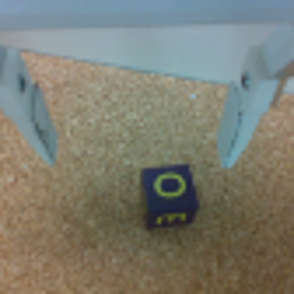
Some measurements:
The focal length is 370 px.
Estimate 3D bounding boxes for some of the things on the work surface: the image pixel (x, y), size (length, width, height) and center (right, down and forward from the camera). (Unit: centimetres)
- dark purple letter cube: [169, 194]; [3.7, 3.6, 3.4]; [1.5, 3.8, 27.3] cm

